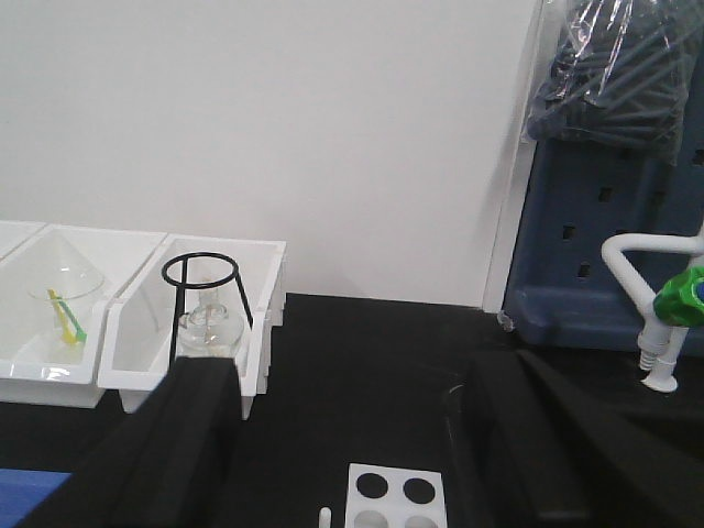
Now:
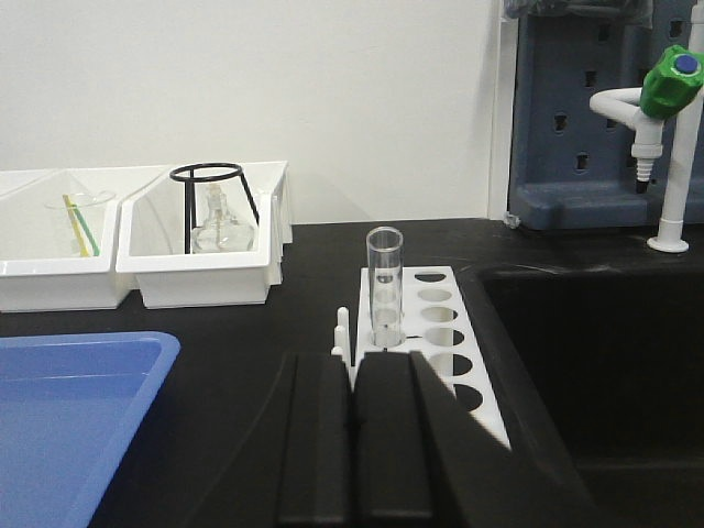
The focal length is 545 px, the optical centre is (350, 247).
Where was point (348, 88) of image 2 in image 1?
[356, 170]
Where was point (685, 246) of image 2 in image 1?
[674, 386]
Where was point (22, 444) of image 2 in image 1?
out of view
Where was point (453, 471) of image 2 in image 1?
on the gripper
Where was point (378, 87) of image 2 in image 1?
[387, 172]
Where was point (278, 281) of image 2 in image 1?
[264, 390]
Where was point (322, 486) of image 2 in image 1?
on the gripper
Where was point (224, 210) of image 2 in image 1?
[215, 306]
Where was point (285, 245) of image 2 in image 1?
[274, 330]
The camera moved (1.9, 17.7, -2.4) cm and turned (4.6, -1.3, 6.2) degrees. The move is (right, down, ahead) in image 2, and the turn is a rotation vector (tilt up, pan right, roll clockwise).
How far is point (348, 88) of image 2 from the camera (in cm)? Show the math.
In image 1: (356, 170)
Lens distortion: small
With the camera's turn undone = (356, 170) rotated by (-4.6, 1.3, -6.2) degrees = (362, 213)
Parallax in y = 213 − 88 = 125 px
Pixels from centre = 213 − 247 = -34 px
Depth = (focal length × move down − pixels from centre × move ahead) / parallax = (545 × 17.7 − (-34) × (-2.4)) / 125 = (9646.5 − 81.6) / 125 = 9564.9 / 125 = 76.5 cm
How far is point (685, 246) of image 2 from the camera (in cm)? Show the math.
In image 1: (674, 386)
Lens distortion: small
With the camera's turn undone = (674, 386) rotated by (-4.6, 1.3, -6.2) degrees = (714, 398)
Parallax in y = 398 − 246 = 152 px
Pixels from centre = 398 − 247 = 151 px
Depth = (focal length × move down − pixels from centre × move ahead) / parallax = (545 × 17.7 − 151 × (-2.4)) / 152 = (9646.5 − (-362.4)) / 152 = 10008.9 / 152 = 65.8 cm
